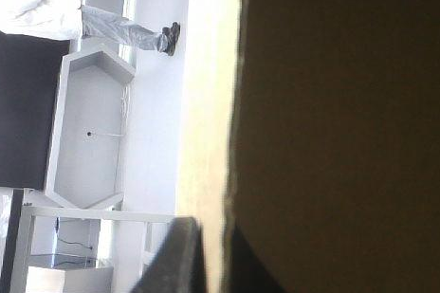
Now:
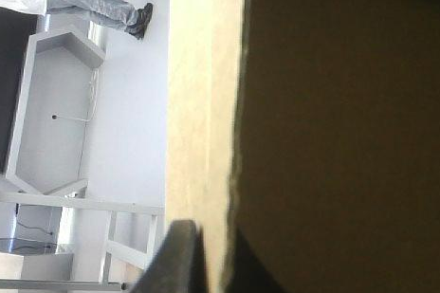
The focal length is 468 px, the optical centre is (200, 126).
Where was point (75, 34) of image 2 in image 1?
[106, 52]
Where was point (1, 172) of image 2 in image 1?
[40, 189]
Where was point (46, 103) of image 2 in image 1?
[81, 121]
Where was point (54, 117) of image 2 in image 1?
[89, 133]
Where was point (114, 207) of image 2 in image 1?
[149, 218]
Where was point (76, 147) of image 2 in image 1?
[111, 162]
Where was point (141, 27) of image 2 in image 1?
[168, 42]
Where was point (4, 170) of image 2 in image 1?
[43, 187]
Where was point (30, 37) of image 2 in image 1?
[63, 58]
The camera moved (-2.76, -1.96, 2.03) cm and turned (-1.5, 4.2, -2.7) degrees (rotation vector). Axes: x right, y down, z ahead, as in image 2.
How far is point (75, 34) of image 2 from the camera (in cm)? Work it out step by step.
Match in image 1: (106, 52)
Lens distortion: small
Corrected for the turn = (106, 52) rotated by (1.5, -4.2, 2.7) degrees = (73, 33)
Shift in x = 73 - 75 = -2 px, too small to triangulate
Estimated depth ≈ 454.7 cm
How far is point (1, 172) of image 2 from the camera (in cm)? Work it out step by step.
Match in image 1: (40, 189)
Lens distortion: small
Corrected for the turn = (40, 189) rotated by (1.5, -4.2, 2.7) degrees = (-1, 170)
Shift in x = -1 - 1 = -2 px, too small to triangulate
Estimated depth ≈ 423.1 cm
